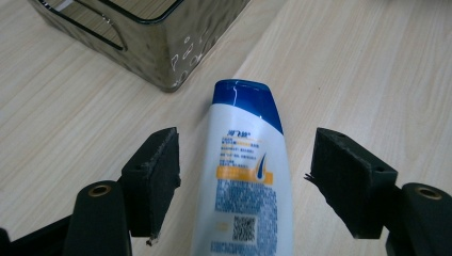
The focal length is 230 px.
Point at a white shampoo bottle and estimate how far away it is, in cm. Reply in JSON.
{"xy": [245, 180], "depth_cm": 13.8}
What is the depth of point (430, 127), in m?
0.199
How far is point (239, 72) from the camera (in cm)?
20.8
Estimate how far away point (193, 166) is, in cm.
17.4
